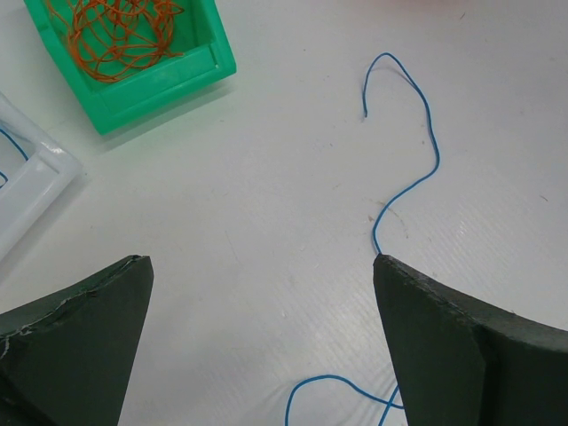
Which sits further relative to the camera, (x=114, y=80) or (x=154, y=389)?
(x=114, y=80)

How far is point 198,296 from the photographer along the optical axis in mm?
267

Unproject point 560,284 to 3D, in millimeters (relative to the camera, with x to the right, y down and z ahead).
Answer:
(199, 52, 285)

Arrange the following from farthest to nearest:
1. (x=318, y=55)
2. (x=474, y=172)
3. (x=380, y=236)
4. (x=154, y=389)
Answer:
1. (x=318, y=55)
2. (x=474, y=172)
3. (x=380, y=236)
4. (x=154, y=389)

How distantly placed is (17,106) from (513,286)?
422 mm

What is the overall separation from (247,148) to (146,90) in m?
0.09

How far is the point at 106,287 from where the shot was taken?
4.18 inches

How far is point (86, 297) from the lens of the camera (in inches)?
3.77

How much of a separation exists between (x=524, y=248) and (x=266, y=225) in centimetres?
19.3

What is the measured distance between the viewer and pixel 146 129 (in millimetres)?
318

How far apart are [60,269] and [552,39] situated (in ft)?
1.57

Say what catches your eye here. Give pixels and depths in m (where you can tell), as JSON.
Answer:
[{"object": "loose blue cable", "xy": [437, 161]}, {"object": "green bin", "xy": [140, 52], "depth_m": 0.343}]

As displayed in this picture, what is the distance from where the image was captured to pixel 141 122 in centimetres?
32.0

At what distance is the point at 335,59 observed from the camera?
0.36 meters

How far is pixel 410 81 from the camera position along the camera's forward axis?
0.35m

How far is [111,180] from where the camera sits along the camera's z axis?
0.30 m

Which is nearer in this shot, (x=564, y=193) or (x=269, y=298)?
(x=269, y=298)

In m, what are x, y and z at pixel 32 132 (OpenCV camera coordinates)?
(-0.167, -0.053, 0.246)
